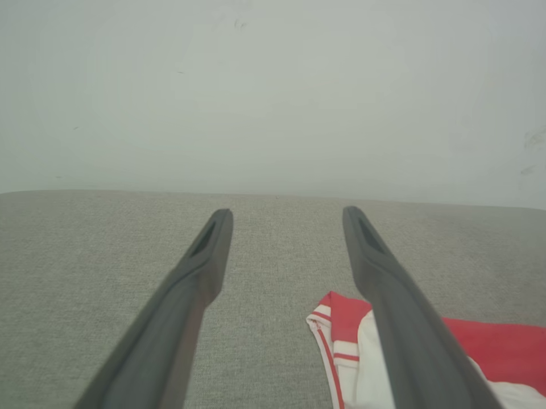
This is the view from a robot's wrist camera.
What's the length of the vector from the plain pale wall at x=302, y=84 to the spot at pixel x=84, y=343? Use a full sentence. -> The direct distance between the plain pale wall at x=302, y=84 and the spot at pixel x=84, y=343 works out to 509 millimeters.
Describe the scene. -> Two dark gripper fingers reach over a grey, fabric-like surface with a plain pale wall behind it. A red and white piece of cloth with striped trim lies at the lower right, partly hidden by the right finger.
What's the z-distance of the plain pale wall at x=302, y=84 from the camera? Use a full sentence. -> Seen from the camera, the plain pale wall at x=302, y=84 lies at a depth of 540 millimeters.
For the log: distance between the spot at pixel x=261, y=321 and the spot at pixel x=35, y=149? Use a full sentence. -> Measured in 3D, the distance from the spot at pixel x=261, y=321 to the spot at pixel x=35, y=149 is 619 millimeters.
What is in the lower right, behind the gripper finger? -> It is a red and white cloth item, apparently a garment, with striped trim.
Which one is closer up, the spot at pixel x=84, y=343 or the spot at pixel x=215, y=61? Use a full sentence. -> Looking at the spot at pixel x=84, y=343 and the spot at pixel x=215, y=61, what sits nearer the lens is the spot at pixel x=84, y=343.
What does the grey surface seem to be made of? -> Woven fabric
